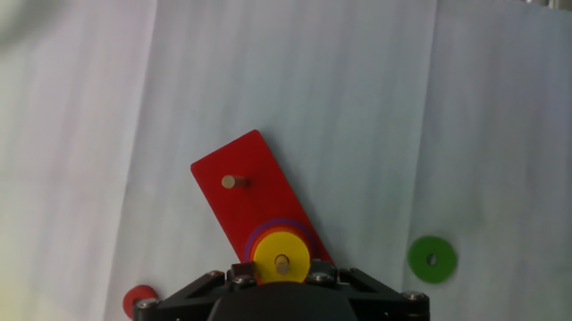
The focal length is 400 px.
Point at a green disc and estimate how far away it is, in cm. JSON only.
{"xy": [432, 258], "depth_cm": 30.2}
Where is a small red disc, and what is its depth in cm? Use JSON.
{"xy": [146, 291], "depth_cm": 29.8}
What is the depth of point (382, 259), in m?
0.304
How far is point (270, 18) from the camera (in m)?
0.320
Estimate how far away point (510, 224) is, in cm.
30.6
